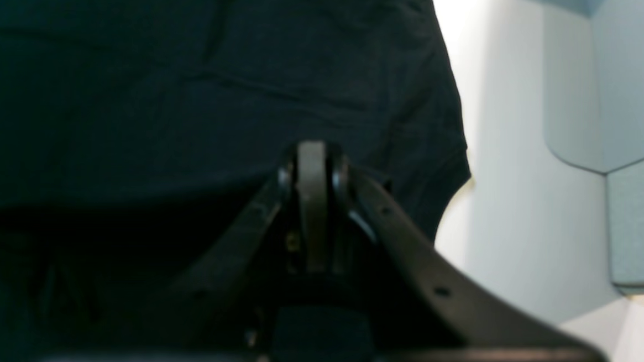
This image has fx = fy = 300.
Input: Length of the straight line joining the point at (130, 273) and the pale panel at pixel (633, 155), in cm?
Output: Roughly 39.6 centimetres
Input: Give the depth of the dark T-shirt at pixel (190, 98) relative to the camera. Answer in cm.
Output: Roughly 25.2 centimetres
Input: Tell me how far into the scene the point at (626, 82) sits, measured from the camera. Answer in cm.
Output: Roughly 27.5 centimetres
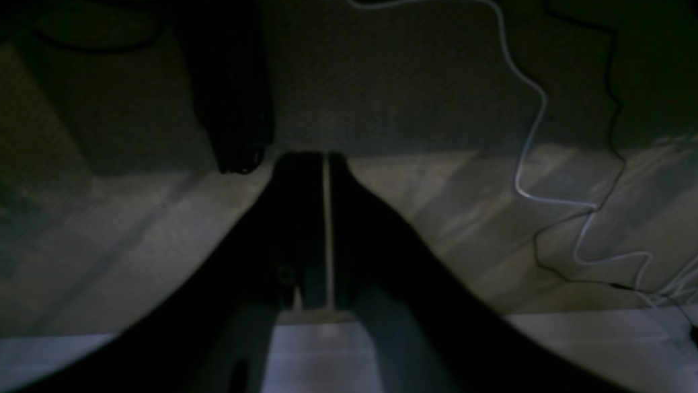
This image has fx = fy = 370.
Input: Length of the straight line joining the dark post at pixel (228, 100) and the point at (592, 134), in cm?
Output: Roughly 68.3 centimetres
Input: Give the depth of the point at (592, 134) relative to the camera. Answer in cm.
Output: Roughly 74.9 centimetres
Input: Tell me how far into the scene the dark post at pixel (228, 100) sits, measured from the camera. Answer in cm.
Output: Roughly 57.2 centimetres
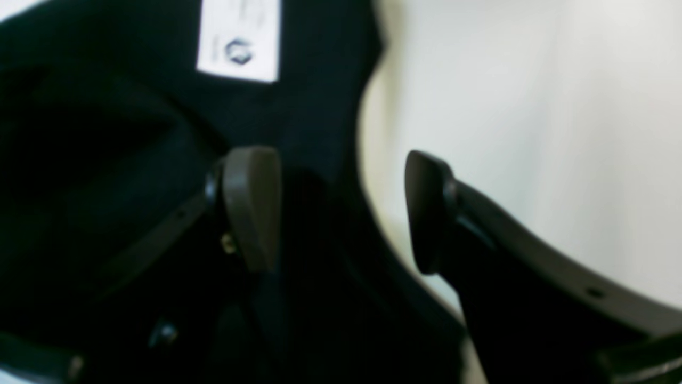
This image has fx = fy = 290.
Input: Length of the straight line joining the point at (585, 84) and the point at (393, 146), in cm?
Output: Roughly 13.6 centimetres
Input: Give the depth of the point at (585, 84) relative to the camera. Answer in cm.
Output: Roughly 18.2 centimetres
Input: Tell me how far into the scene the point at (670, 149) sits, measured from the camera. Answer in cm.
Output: Roughly 19.0 centimetres
